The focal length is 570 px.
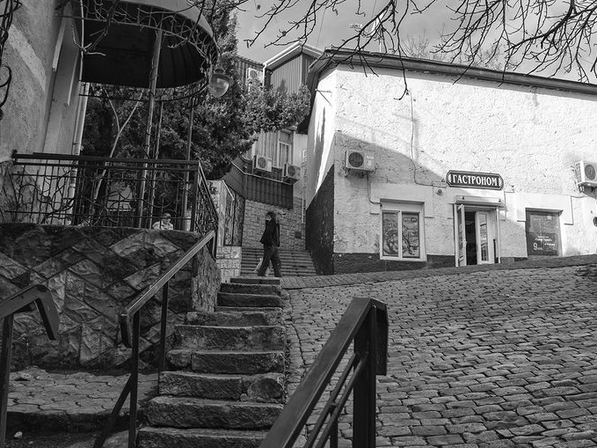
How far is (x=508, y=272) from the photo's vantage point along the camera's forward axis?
10.9 m

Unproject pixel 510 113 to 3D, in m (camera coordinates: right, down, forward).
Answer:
(6.09, -3.17, 16.44)

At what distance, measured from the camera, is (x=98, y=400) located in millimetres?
5020

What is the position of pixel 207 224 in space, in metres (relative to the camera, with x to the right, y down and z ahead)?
(-1.32, 0.00, 8.13)

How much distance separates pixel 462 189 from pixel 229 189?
21.3 ft

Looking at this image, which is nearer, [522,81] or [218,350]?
[218,350]

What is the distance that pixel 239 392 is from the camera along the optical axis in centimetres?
477

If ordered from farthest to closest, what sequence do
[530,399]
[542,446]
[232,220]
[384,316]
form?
[232,220]
[530,399]
[542,446]
[384,316]

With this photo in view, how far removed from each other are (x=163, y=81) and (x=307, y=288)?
457 cm

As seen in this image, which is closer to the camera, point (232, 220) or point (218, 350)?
point (218, 350)

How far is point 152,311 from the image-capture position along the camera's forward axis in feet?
20.7

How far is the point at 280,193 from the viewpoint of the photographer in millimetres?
21932

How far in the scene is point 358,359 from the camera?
7.30 ft

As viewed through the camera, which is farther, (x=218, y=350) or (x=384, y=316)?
(x=218, y=350)

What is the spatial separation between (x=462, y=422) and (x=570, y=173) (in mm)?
13723

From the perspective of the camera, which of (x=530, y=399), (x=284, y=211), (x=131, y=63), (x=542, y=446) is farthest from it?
(x=284, y=211)

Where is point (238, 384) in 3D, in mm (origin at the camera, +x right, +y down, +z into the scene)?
(-505, 1347, 4780)

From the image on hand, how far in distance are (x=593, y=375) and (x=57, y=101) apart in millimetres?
7579

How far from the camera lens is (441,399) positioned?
17.1 feet

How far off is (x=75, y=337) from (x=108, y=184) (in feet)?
6.16

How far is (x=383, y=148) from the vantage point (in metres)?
15.6

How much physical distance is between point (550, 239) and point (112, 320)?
13.6 meters

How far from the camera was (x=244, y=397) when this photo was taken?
15.6 feet
